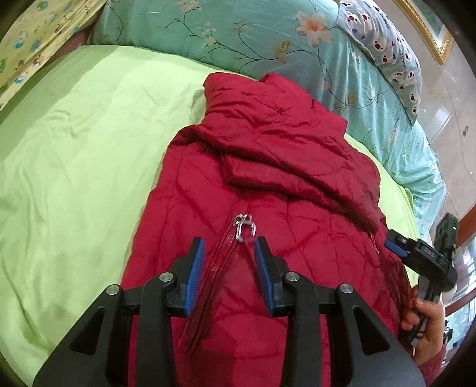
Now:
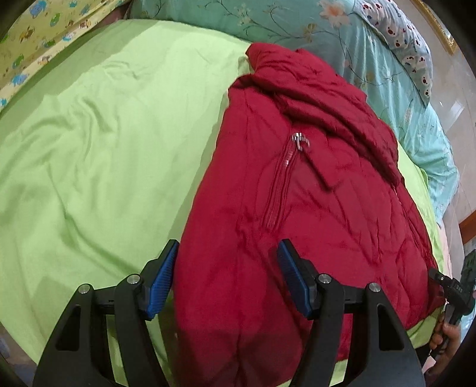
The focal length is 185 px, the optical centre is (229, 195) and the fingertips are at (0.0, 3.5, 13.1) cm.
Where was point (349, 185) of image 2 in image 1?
[305, 266]
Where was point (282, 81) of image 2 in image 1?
[230, 135]
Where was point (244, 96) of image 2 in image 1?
[179, 165]
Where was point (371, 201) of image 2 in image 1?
[335, 274]
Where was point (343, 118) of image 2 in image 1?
[309, 176]
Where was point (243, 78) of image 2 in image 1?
[186, 130]
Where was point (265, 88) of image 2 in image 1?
[211, 144]
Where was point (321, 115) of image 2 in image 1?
[279, 179]
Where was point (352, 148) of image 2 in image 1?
[320, 207]
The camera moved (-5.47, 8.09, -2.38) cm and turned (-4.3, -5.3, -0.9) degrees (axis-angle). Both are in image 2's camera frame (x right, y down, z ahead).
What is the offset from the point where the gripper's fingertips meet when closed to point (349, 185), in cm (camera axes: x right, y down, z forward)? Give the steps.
Match in image 1: (305, 266)
Lens distortion: too large to triangulate
Depth ~ 19.6 cm
Right of the camera ~ 15.1 cm
Down from the camera ~ -1.3 cm
From the fingertips = (right, down, depth) - fingertips = (15.1, -1.3, 19.6) - (0.0, 3.5, 13.1) = (15.1, -4.8, 6.5) cm
Between the fingers? no
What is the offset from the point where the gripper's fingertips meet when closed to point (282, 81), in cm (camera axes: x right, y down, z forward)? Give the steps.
Match in image 1: (230, 135)
Lens distortion: too large to triangulate
Depth ~ 22.5 cm
Right of the camera ~ 7.7 cm
Down from the camera ~ -16.6 cm
From the fingertips = (right, down, depth) - fingertips = (7.7, -16.6, 22.5) - (0.0, 3.5, 13.1) = (7.7, -20.1, 9.4) cm
Between the fingers? no
